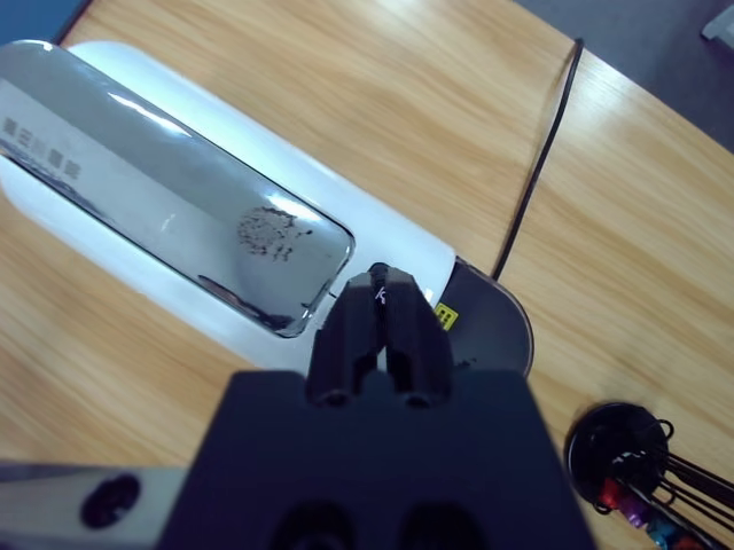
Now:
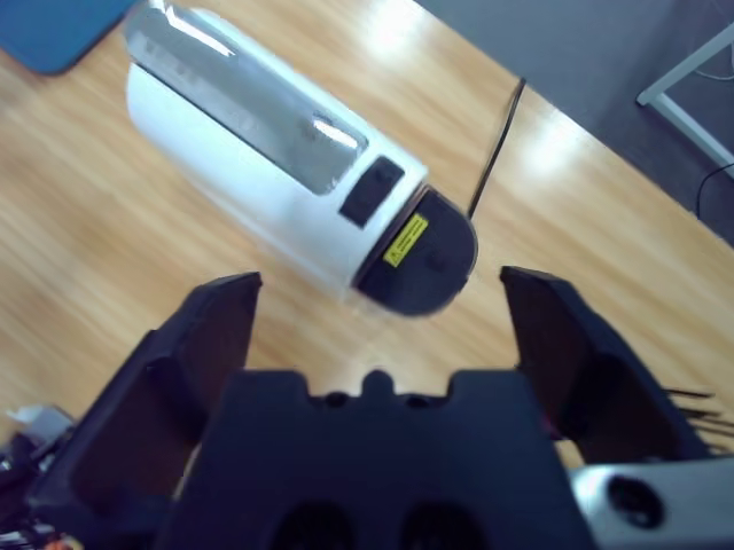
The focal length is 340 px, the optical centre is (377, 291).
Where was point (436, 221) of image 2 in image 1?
[470, 310]
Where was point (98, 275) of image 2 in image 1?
[82, 345]
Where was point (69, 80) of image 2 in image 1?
hidden
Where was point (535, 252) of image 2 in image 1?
[600, 275]
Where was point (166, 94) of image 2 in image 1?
[46, 194]
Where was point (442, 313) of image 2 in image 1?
hidden
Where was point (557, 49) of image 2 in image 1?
out of view
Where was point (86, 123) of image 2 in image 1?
hidden
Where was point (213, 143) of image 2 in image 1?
[122, 261]
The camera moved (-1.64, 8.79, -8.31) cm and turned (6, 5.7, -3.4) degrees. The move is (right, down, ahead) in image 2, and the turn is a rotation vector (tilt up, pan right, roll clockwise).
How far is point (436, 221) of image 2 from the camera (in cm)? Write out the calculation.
In image 1: (470, 310)
Lens distortion: small
Corrected for the turn = (470, 310) rotated by (-6, -5.7, 3.4) degrees = (433, 350)
Disparity in y = 350 − 221 = 129 px
Pixels from centre = 350 − 291 = 59 px
Depth = (focal length × move down − pixels from centre × move ahead) ÷ disparity = (340 × 8.79 − 59 × (-8.31)) ÷ 129 = (2988.6 − (-490.29)) ÷ 129 = 3478.89 ÷ 129 = 27.0 cm
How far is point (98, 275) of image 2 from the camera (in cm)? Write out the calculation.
In image 1: (82, 345)
Lens distortion: small
Corrected for the turn = (82, 345) rotated by (-6, -5.7, 3.4) degrees = (5, 369)
Disparity in y = 369 − 275 = 94 px
Pixels from centre = 369 − 291 = 78 px
Depth = (focal length × move down − pixels from centre × move ahead) ÷ disparity = (340 × 8.79 − 78 × (-8.31)) ÷ 94 = (2988.6 − (-648.18)) ÷ 94 = 3636.78 ÷ 94 = 38.7 cm
